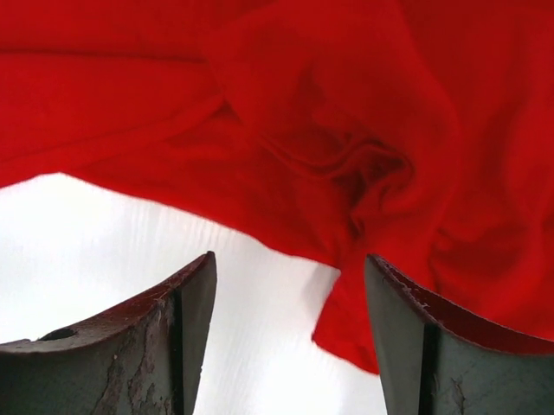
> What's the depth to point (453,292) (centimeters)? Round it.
22
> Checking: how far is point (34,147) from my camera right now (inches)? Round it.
8
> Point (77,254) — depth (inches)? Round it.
9
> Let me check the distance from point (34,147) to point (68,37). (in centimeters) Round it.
6
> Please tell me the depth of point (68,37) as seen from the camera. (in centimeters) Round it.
19
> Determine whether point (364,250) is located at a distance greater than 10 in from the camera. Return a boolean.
False
